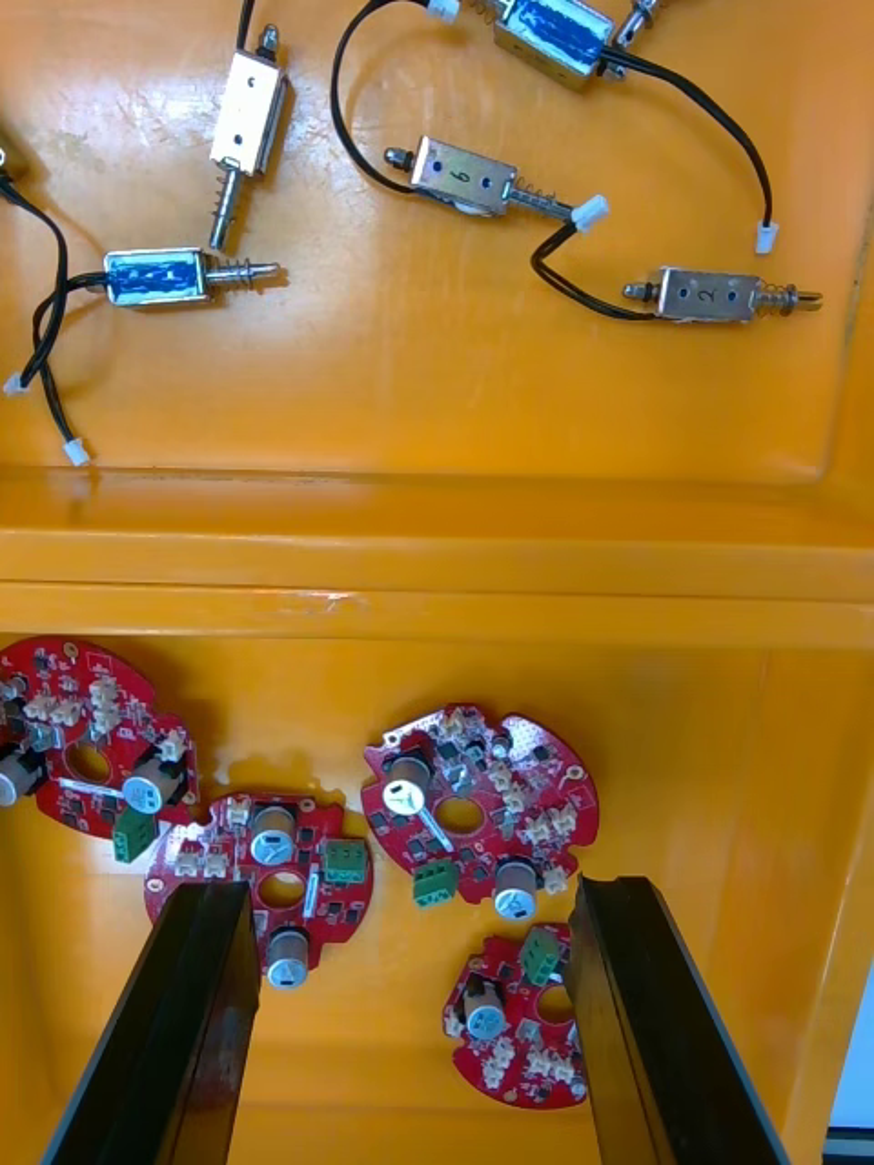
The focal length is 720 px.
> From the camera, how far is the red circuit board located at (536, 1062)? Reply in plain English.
Close to 0.308 meters.
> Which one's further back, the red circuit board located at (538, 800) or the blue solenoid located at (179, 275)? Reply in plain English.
The more distant is the red circuit board.
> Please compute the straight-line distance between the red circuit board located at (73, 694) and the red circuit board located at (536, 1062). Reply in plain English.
About 0.250 meters apart.
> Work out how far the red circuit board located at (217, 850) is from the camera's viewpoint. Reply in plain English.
Roughly 0.280 meters from the viewpoint.
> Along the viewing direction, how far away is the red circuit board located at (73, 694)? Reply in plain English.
Depth: 0.260 meters.
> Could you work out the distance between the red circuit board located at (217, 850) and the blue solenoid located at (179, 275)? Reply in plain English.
I get 0.211 meters.
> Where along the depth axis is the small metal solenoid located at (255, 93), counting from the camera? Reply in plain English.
About 0.202 meters from the camera.
